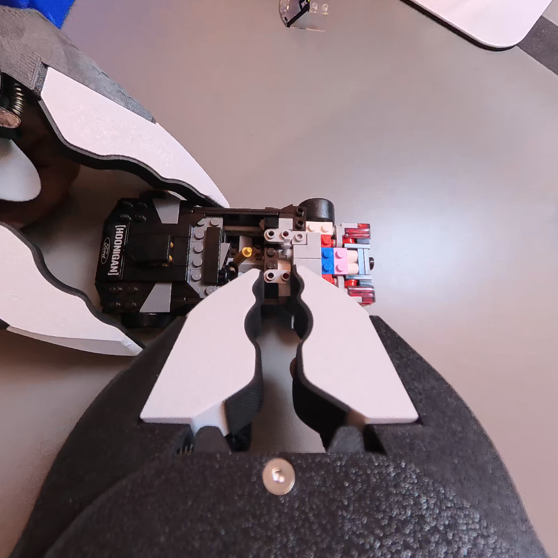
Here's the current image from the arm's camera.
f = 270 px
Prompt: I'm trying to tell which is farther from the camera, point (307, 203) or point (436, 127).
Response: point (436, 127)

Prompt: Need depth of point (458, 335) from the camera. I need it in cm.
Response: ~17.1 centimeters

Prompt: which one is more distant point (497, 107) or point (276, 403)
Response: point (497, 107)

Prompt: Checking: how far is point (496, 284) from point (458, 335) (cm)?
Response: ~4.6 centimeters

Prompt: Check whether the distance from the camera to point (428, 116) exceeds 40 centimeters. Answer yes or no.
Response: no

